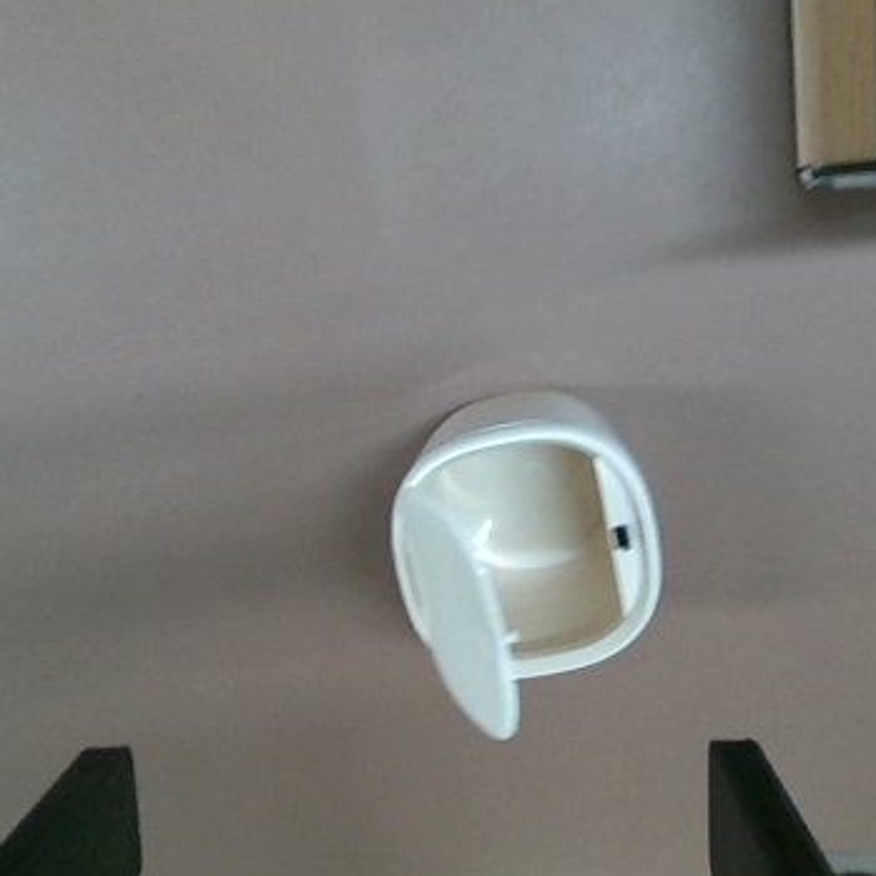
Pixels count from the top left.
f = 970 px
Report the distance the lid @ column 450, row 586 lies ahead of the fingertips along the gripper's heading.
Around 325mm.
